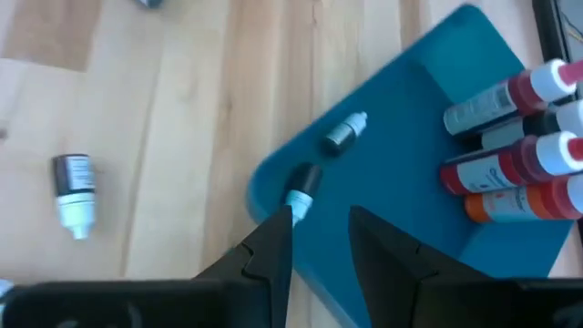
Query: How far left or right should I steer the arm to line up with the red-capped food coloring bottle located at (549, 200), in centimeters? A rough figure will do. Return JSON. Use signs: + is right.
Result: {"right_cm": 17}
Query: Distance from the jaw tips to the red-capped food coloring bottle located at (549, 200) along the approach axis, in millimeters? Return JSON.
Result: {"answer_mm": 93}
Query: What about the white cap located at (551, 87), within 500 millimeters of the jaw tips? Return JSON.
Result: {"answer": true}
